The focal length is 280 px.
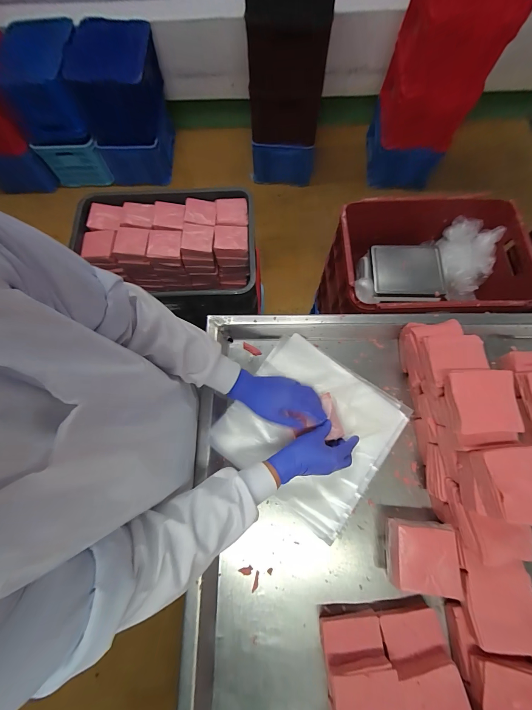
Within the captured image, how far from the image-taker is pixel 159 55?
1.919 m

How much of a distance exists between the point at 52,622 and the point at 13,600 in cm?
4.1

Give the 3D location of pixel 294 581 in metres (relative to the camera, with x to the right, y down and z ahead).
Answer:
(0.049, 0.380, 0.472)

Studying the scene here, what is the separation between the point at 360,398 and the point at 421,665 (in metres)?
0.392

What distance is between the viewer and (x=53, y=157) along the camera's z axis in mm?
1786

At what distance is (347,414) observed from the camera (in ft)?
1.752

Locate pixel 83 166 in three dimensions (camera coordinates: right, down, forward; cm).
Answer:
(-118.5, -122.2, 183.0)

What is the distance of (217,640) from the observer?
1.487 ft

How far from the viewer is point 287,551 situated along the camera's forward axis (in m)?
0.488

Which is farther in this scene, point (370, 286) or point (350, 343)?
point (370, 286)

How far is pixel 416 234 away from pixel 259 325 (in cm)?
75.1

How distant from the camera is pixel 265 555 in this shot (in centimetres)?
48.8

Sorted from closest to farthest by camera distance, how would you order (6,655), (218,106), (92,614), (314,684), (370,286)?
(6,655)
(92,614)
(314,684)
(370,286)
(218,106)

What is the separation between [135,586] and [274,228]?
1.897m

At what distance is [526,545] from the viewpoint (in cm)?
41.3

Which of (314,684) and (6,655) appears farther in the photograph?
(314,684)

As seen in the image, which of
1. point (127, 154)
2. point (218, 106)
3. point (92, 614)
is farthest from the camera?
point (218, 106)

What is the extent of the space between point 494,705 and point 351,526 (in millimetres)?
254

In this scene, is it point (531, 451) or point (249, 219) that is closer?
point (531, 451)

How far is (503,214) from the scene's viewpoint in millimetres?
844

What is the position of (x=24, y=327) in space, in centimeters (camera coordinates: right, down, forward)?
(-18.9, -2.1, 22.1)

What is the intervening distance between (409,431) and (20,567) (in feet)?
1.904

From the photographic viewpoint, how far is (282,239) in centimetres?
183.1
